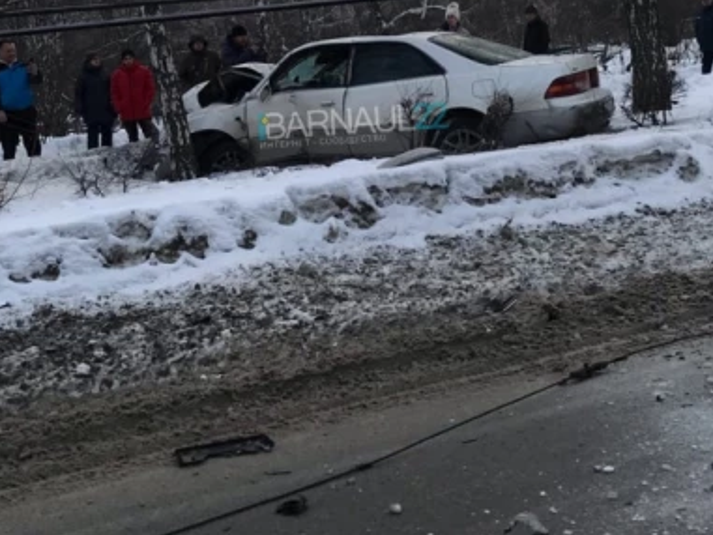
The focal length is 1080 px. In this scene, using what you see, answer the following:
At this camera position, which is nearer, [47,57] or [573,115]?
[573,115]

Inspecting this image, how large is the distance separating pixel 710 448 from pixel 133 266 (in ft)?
14.4

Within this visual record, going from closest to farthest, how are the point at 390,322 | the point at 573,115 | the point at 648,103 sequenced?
the point at 390,322 → the point at 573,115 → the point at 648,103

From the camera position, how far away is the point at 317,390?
620cm

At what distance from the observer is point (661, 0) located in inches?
700

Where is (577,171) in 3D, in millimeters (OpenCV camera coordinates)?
(1899, -829, 9434)

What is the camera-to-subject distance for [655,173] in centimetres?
965

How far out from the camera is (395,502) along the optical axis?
4.64m

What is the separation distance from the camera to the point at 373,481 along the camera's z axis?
16.0 feet

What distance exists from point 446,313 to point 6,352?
284 centimetres

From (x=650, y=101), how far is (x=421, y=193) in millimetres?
6531

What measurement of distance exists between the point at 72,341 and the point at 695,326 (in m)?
3.91

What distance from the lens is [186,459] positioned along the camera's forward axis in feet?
17.4

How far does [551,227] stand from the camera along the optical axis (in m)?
8.70

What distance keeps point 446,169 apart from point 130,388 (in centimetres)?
392

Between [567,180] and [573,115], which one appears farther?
[573,115]

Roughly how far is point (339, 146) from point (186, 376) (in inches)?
237

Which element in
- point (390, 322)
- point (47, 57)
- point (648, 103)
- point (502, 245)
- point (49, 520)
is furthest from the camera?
point (47, 57)

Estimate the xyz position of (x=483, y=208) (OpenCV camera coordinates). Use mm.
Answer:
(1044, -484, 8952)

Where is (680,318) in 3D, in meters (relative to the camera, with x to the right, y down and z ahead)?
(2.07, 0.33, 7.03)

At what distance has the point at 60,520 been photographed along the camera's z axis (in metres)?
4.70

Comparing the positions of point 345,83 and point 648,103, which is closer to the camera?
point 345,83

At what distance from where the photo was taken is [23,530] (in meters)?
4.63
